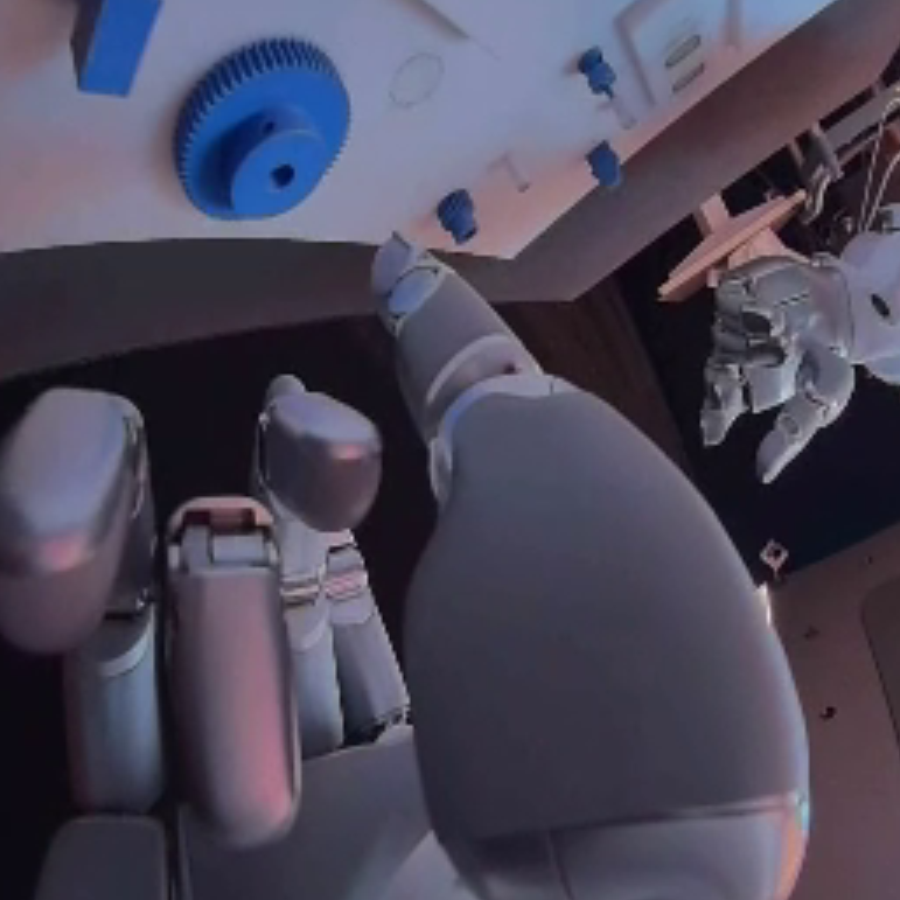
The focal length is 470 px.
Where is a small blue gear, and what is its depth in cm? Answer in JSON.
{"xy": [271, 117], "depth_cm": 12.1}
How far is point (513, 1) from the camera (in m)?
0.131
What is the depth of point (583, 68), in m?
0.193
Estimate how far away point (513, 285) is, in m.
0.508
